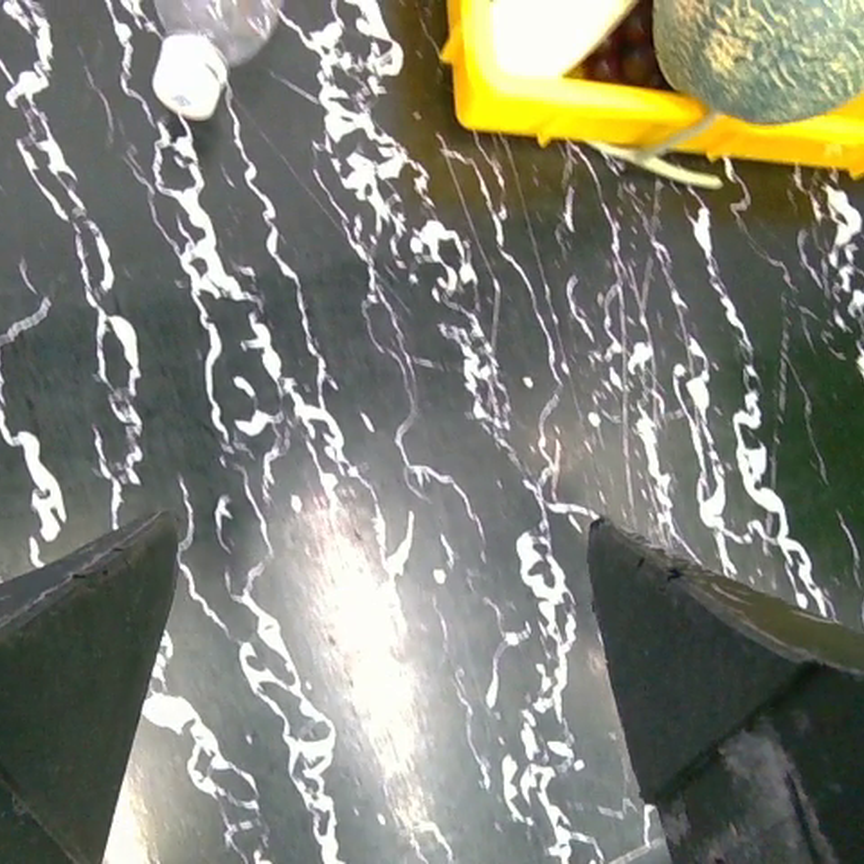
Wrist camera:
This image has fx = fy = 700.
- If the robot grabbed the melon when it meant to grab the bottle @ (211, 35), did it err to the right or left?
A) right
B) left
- A) right
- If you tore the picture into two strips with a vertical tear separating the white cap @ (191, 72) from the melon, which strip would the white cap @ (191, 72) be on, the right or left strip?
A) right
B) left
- B) left
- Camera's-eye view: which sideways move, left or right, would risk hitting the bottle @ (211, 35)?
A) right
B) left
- B) left
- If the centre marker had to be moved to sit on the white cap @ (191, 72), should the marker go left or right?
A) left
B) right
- A) left
